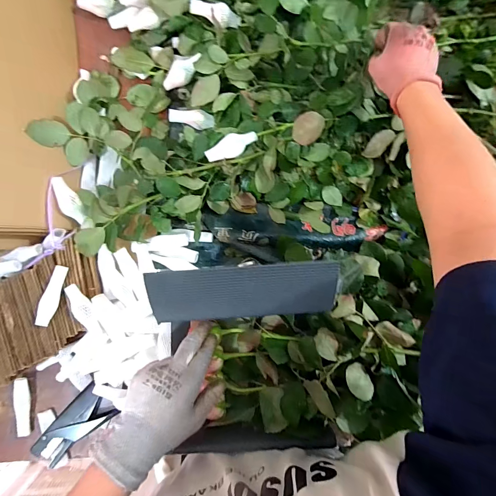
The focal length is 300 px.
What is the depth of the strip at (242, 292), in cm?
33.4
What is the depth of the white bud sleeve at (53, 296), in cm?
45.5
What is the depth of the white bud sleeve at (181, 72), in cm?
50.9
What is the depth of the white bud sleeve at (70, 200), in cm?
47.8
